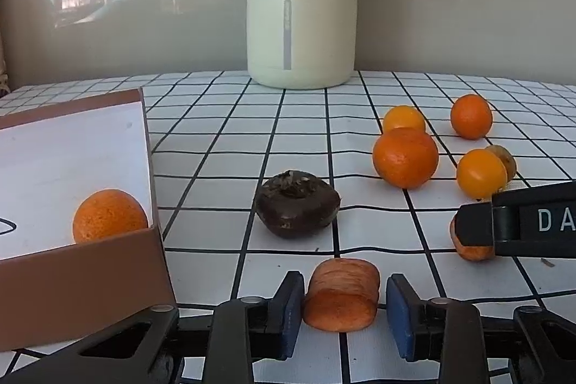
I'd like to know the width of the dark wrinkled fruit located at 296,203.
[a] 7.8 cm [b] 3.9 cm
b
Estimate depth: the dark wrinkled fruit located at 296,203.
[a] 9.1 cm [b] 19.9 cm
b
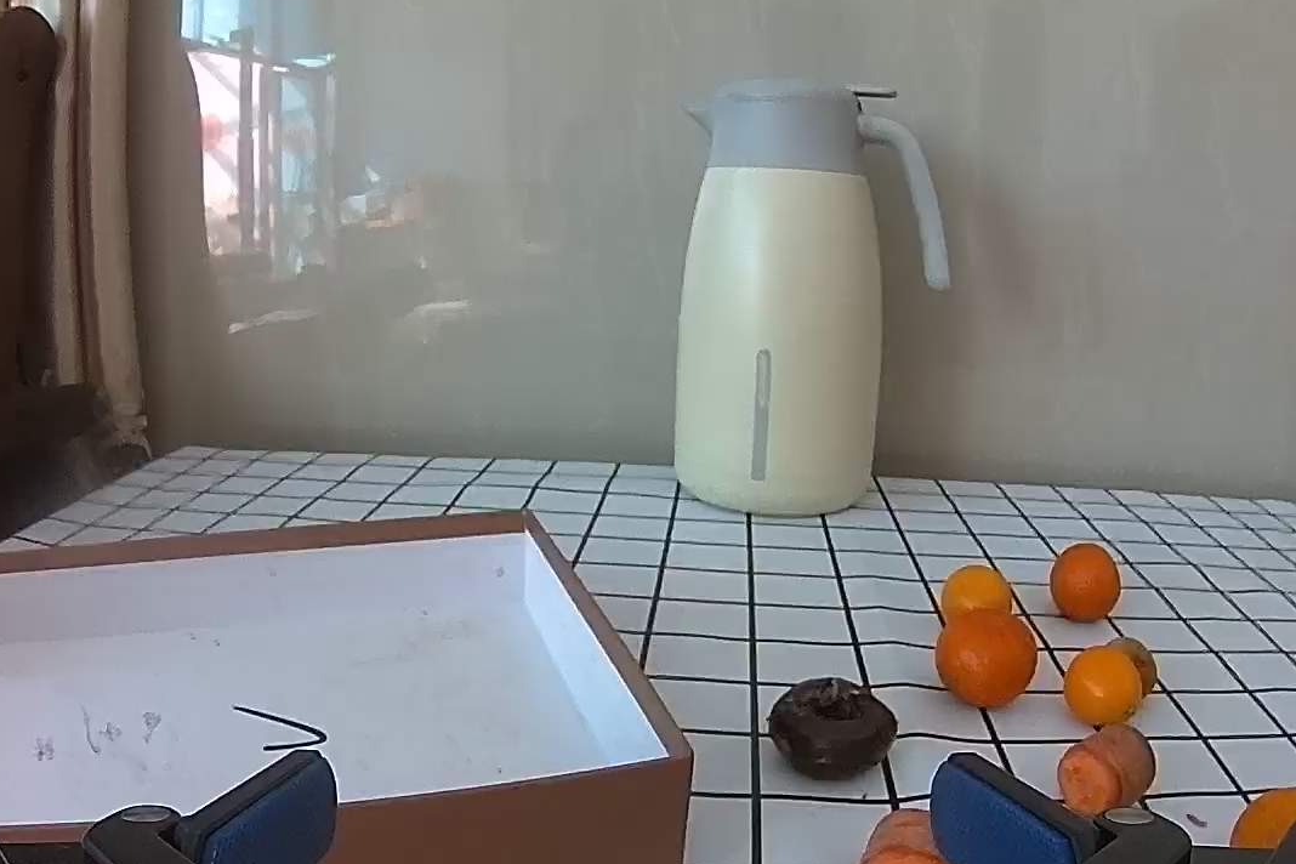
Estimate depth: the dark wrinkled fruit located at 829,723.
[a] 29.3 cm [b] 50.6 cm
a
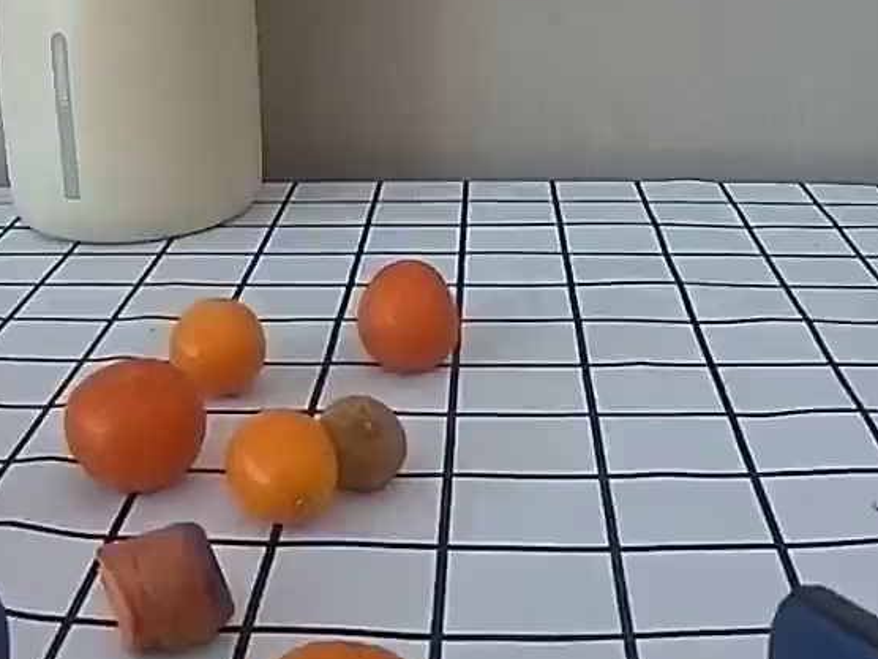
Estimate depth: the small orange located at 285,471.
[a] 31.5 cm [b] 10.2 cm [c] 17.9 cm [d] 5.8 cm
a
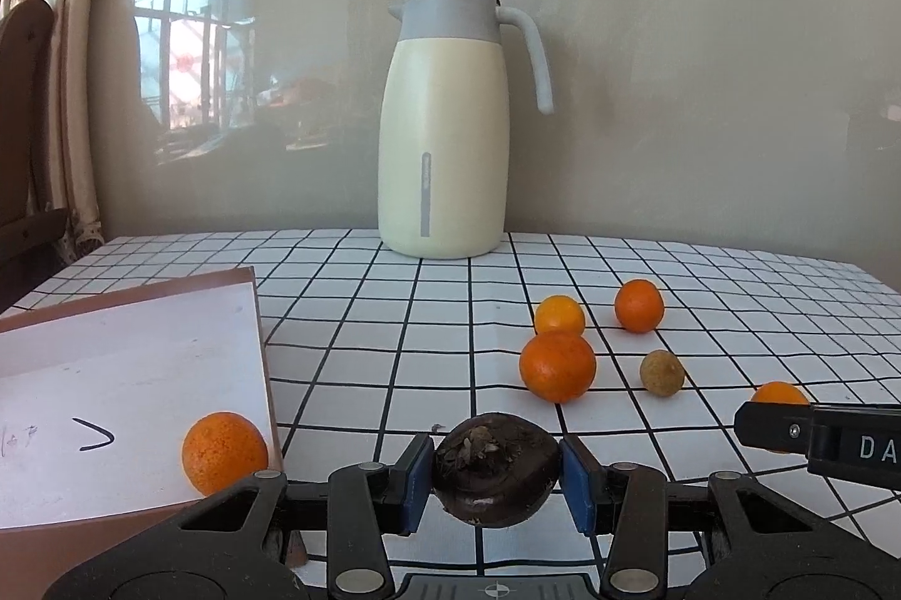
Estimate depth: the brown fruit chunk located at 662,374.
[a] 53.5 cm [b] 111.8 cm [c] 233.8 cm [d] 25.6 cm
d
